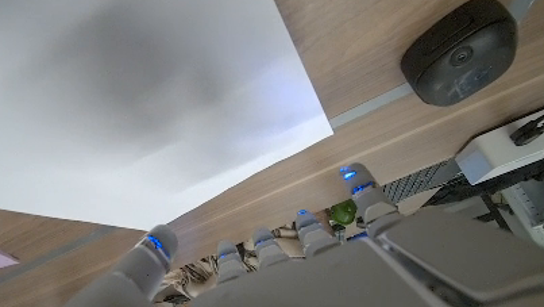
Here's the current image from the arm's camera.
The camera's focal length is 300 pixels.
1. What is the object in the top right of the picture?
It is a dark, rounded device with a small circle on its front.
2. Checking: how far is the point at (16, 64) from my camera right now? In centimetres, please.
~11.2 centimeters
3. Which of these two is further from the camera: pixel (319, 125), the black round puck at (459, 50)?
pixel (319, 125)
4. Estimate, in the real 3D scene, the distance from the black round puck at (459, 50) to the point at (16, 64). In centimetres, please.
~23.0 centimeters
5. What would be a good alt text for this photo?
A grey robotic hand with blue-lit fingertips reaches towards a wooden table.
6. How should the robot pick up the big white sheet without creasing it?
Gently, by its edge.
